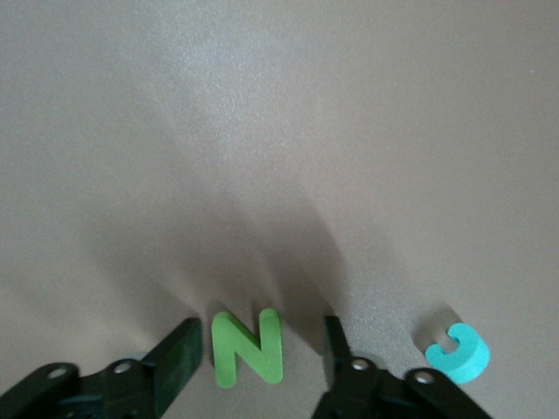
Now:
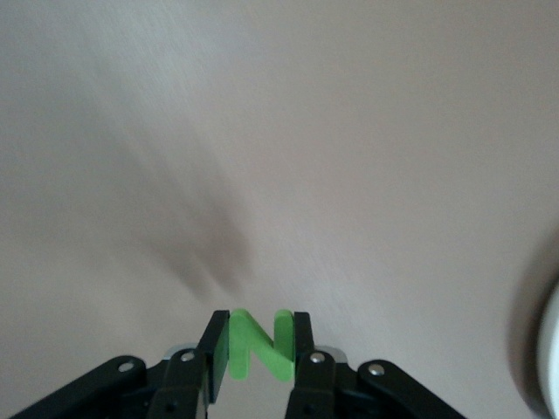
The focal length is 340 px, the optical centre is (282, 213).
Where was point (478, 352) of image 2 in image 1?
out of view
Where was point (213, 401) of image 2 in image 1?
on the gripper
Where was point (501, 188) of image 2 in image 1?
out of view
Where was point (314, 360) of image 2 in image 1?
on the gripper
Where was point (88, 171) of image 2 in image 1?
out of view
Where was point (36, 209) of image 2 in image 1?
out of view
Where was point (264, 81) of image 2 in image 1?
out of view
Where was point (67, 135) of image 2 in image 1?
out of view
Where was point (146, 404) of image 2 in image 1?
on the gripper
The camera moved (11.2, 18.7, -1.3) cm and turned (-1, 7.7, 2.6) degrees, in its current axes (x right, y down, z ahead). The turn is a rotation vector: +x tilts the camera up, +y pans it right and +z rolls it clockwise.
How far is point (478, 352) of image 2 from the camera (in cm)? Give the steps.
Match in image 1: out of view, so can't triangulate
Depth by eye ≈ 25.1 cm
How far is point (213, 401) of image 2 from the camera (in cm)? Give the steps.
Match in image 1: it moves with the camera, so can't triangulate
Depth by eye ≈ 13.1 cm
